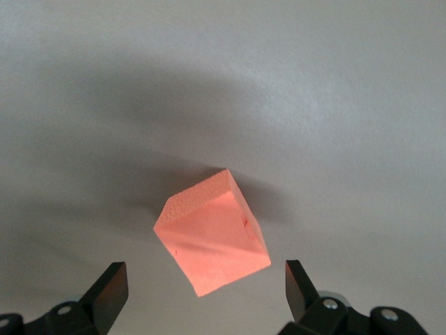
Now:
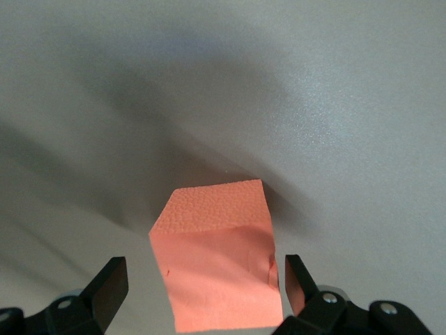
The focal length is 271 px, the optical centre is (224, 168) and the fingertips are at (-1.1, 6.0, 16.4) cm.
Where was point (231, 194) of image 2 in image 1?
[207, 185]
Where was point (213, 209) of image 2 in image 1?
[194, 199]
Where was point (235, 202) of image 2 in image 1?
[210, 189]
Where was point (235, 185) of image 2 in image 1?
[210, 179]
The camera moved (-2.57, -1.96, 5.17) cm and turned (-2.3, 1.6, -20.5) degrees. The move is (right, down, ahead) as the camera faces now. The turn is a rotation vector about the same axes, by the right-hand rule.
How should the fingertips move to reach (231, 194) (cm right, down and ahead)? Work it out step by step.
In image 1: (207, 185)
Lens distortion: small
Corrected for the turn = (207, 185) rotated by (2.3, -1.6, 20.5) degrees = (197, 166)
Disparity in x = 197 - 231 = -34 px
Pixels from centre = 197 - 224 = -27 px
Depth = (focal length * move right - pixels from centre * move ahead) / disparity = (271 * (-2.57) - (-27) * 5.17) / (-34) = (-696.47 - (-139.59)) / (-34) = -556.88 / (-34) = 16.4 cm
Right of the camera = (x - centre x) * depth / focal length = (231 - 224) * 16.4 / 271 = 0.4 cm
Down from the camera = (y - centre y) * depth / focal length = (194 - 168) * 16.4 / 271 = 1.6 cm
Offset = (right, down, depth) - fingertips = (0.4, 1.6, 16.4) - (-1.1, 6.0, 16.4) = (1.5, -4.4, 0.0) cm
If I closed now, would that point be between the fingertips? no
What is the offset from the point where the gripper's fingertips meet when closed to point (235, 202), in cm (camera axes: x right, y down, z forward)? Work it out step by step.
In image 1: (210, 189)
Lens distortion: small
Corrected for the turn = (210, 189) rotated by (2.3, -1.6, 20.5) degrees = (198, 171)
Disparity in x = 198 - 235 = -37 px
Pixels from centre = 198 - 224 = -26 px
Depth = (focal length * move right - pixels from centre * move ahead) / disparity = (271 * (-2.57) - (-26) * 5.17) / (-37) = (-696.47 - (-134.42)) / (-37) = -562.05 / (-37) = 15.2 cm
Right of the camera = (x - centre x) * depth / focal length = (235 - 224) * 15.2 / 271 = 0.6 cm
Down from the camera = (y - centre y) * depth / focal length = (202 - 168) * 15.2 / 271 = 1.9 cm
Offset = (right, down, depth) - fingertips = (0.6, 1.9, 15.2) - (-1.1, 6.0, 16.4) = (1.7, -4.1, -1.2) cm
If I closed now, would that point be between the fingertips? no
